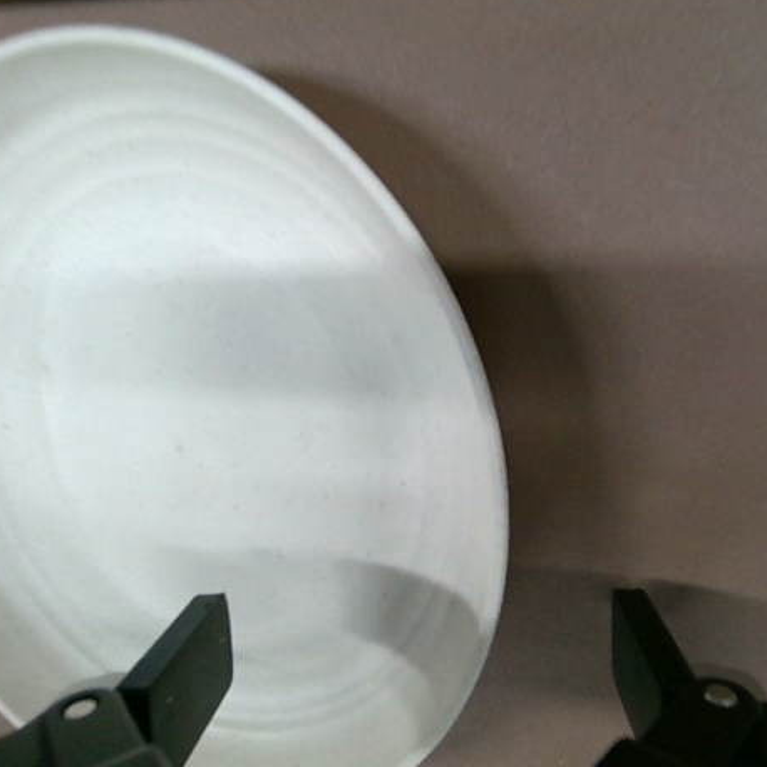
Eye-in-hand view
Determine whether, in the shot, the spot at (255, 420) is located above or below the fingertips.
above
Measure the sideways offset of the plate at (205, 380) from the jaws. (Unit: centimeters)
left: 6
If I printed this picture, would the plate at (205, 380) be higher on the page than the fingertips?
yes
